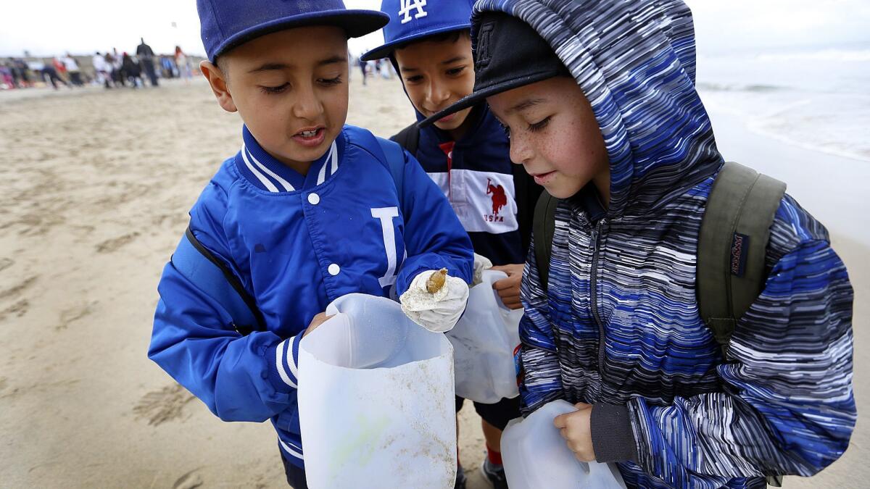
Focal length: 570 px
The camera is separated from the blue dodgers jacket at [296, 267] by 70.5 cm.
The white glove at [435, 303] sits 62.2 cm from the camera.
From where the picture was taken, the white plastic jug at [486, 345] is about 84.2 cm away.
